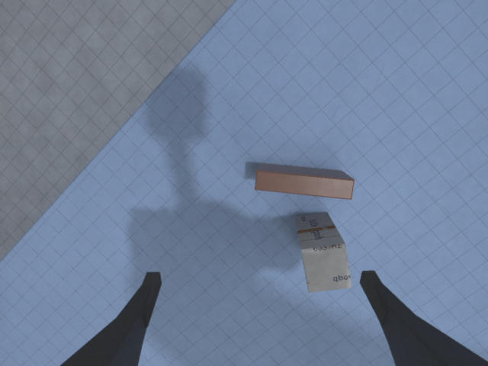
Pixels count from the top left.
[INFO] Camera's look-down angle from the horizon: 77°
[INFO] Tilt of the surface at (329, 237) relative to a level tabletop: 90°
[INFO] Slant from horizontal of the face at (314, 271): 0°
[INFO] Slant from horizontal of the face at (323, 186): 0°
